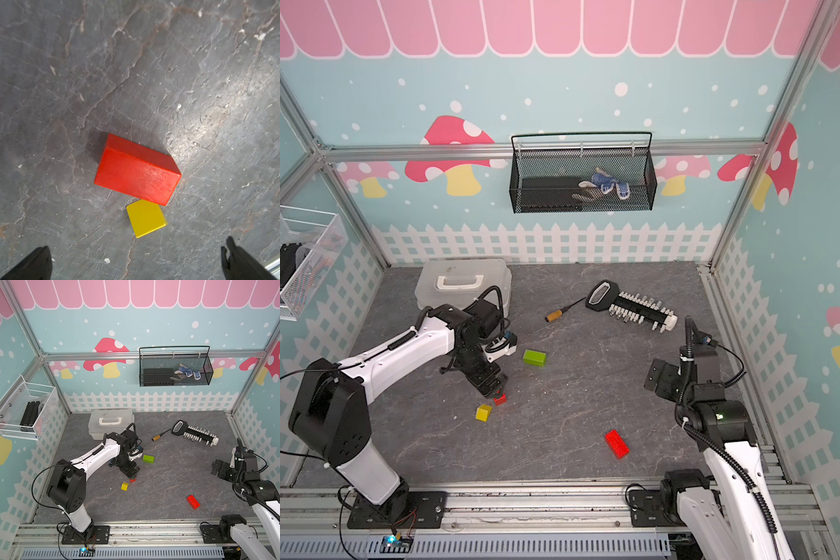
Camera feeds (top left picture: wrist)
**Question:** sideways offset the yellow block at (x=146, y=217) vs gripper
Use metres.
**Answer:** 0.011 m to the right

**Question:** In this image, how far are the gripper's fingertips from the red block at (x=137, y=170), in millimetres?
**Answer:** 55 mm

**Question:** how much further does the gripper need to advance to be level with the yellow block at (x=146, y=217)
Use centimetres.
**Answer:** 6.5 cm

